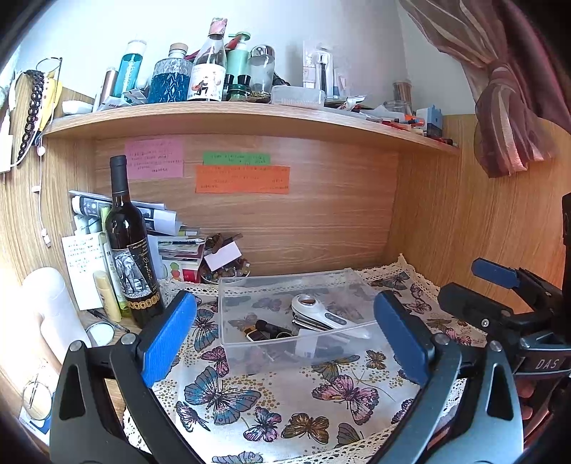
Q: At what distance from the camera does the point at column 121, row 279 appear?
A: The point at column 121, row 279 lies at roughly 26.4 centimeters from the camera.
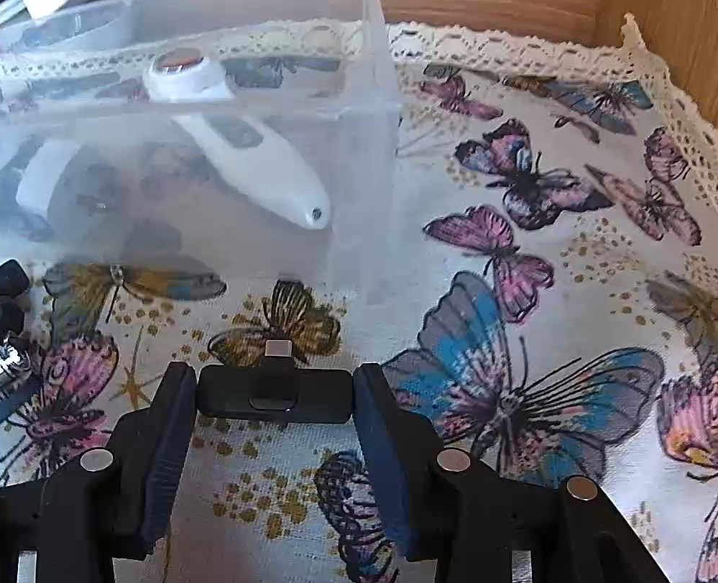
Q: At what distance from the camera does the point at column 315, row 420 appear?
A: The point at column 315, row 420 lies at roughly 11.7 centimeters from the camera.
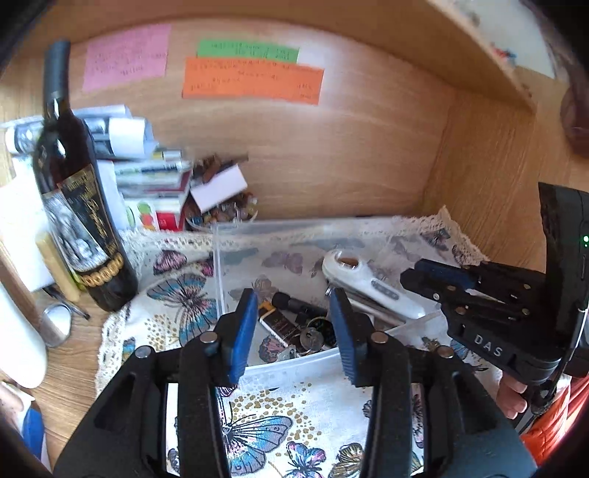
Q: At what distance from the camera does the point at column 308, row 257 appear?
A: The point at column 308, row 257 lies at roughly 31.8 centimeters from the camera.
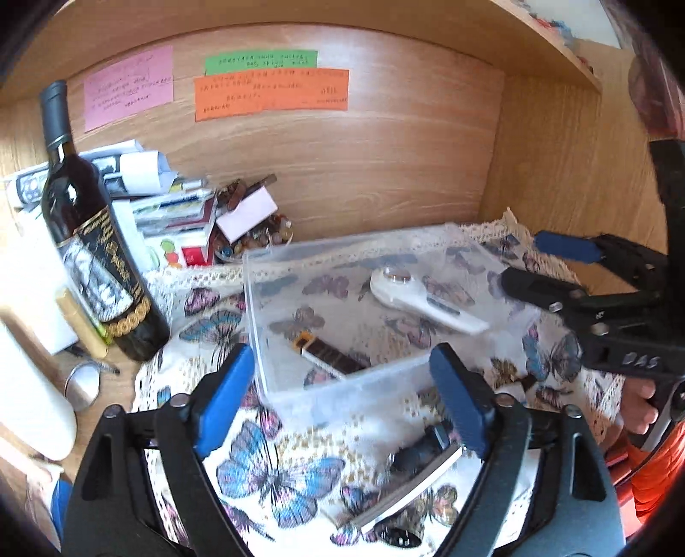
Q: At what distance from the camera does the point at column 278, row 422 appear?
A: The point at column 278, row 422 lies at roughly 18.4 centimeters from the camera.
